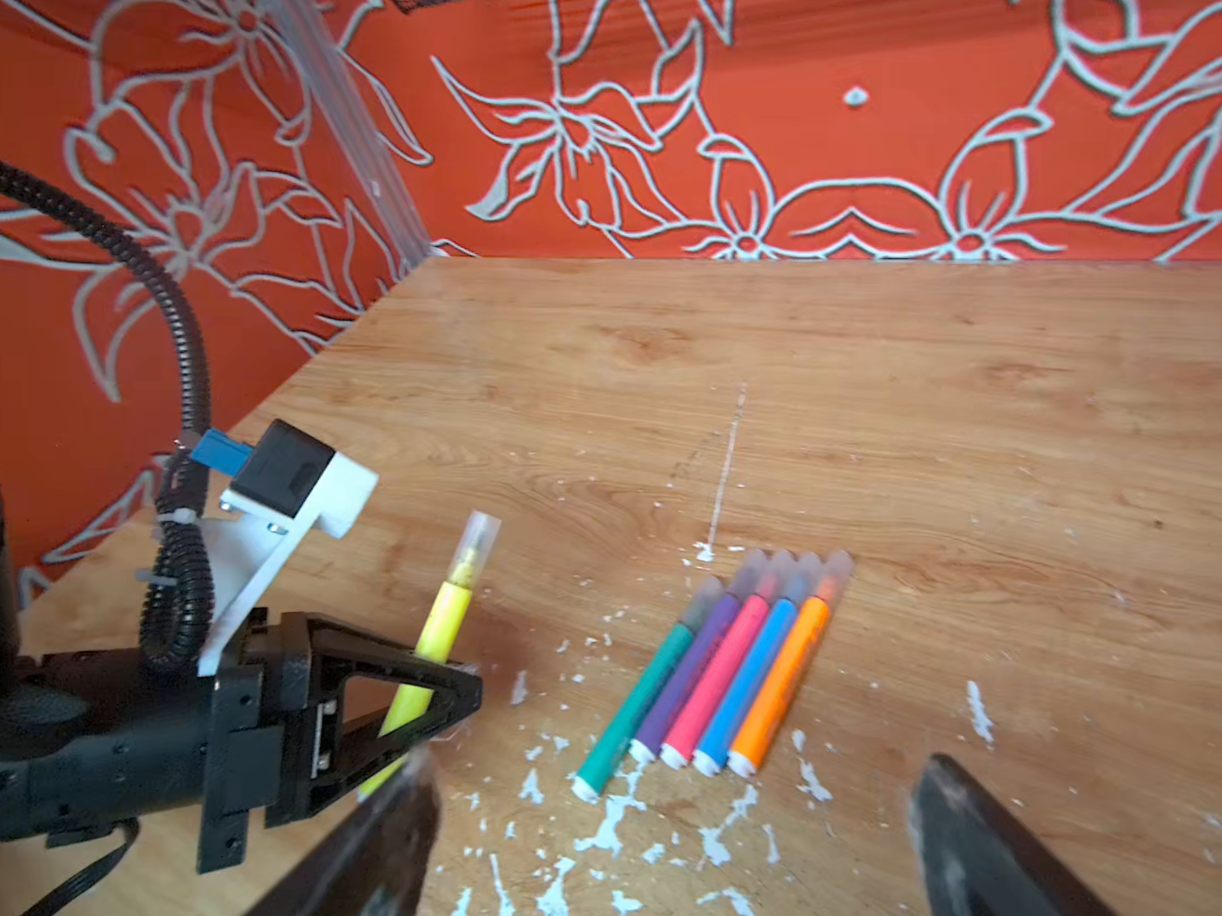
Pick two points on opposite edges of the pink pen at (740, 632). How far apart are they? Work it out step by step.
Real size ~ 13.4 cm
Endpoints: (668, 764), (785, 550)
Size in the image = sqrt((785 - 668)**2 + (764 - 550)**2) = 244 px
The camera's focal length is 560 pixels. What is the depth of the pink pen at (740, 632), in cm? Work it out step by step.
Distance = focal length * real size / size in the image = 560 * 13.4 / 244 = 30.8 cm
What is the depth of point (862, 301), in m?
0.53
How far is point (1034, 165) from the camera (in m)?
0.50
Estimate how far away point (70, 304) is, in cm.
51.8
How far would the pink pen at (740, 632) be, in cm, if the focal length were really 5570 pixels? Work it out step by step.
Distance = focal length * real size / size in the image = 5570 * 13.4 / 244 = 305.9 cm
